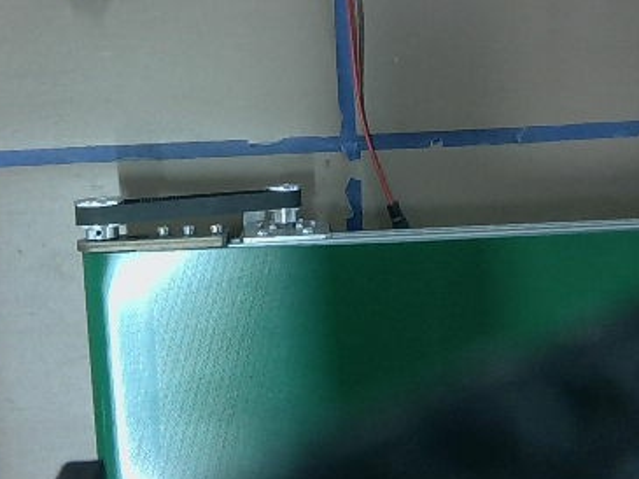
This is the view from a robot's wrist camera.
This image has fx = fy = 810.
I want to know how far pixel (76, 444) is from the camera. About 0.525 m
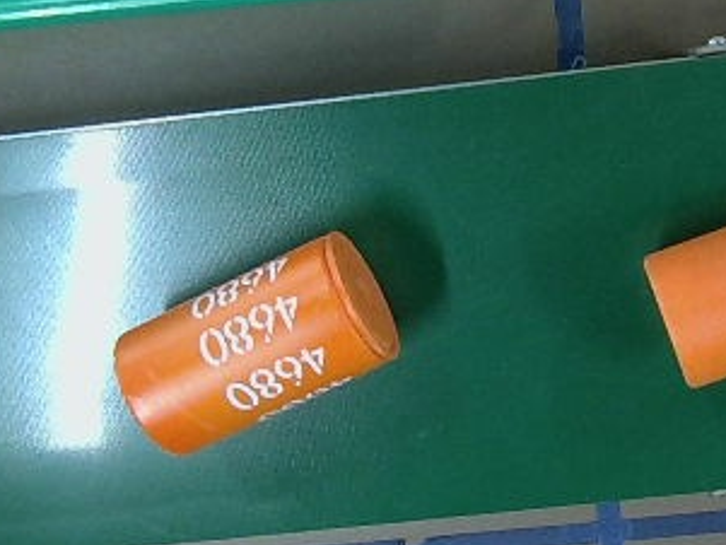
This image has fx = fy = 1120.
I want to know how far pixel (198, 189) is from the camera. About 0.389 m
